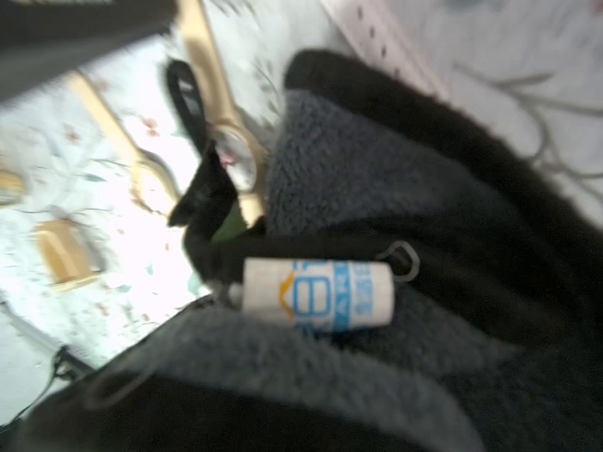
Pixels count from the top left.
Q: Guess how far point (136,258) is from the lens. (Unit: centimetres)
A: 20.3 cm from the camera.
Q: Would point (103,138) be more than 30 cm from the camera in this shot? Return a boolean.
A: False
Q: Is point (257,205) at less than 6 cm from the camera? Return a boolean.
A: False
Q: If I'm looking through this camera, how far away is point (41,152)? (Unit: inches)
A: Close to 8.0 in.
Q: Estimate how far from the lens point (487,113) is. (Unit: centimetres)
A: Approximately 7.7 cm.
